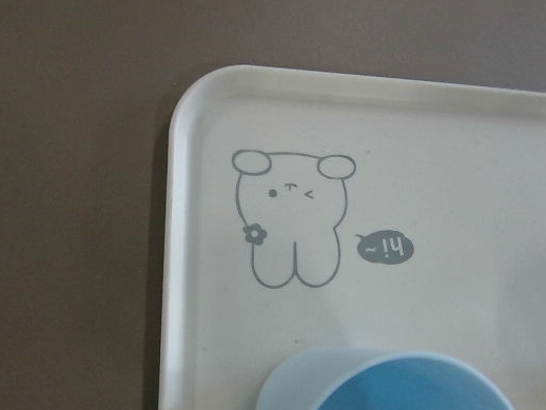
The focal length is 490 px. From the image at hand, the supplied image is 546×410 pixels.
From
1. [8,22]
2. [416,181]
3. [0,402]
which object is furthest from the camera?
[416,181]

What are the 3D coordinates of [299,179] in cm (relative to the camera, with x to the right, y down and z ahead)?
(1.3, -1.2, 23.1)

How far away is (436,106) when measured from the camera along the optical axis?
253 millimetres

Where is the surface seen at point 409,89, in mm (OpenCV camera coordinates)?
(68, -58, 247)

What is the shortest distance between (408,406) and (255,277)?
0.279 ft

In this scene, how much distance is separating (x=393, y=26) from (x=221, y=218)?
0.14m

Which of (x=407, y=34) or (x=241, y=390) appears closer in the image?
(x=241, y=390)

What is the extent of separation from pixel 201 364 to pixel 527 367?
0.16 metres

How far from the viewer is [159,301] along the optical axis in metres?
0.21

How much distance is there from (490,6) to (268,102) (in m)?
0.14

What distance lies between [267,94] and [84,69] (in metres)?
0.08

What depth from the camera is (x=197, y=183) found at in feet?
0.72

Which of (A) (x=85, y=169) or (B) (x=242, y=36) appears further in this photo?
(B) (x=242, y=36)

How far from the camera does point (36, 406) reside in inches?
7.54

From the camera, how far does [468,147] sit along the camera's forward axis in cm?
25.5

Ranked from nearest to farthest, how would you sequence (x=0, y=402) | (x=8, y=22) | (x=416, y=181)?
1. (x=0, y=402)
2. (x=8, y=22)
3. (x=416, y=181)

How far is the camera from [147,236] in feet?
0.69

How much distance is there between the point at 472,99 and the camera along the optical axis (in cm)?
25.7

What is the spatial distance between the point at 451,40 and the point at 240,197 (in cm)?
14.4

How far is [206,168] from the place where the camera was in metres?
0.22

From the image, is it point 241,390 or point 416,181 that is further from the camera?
point 416,181

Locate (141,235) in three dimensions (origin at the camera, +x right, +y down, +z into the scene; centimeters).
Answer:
(-5.7, 1.3, 21.1)

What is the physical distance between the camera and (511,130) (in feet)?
0.86
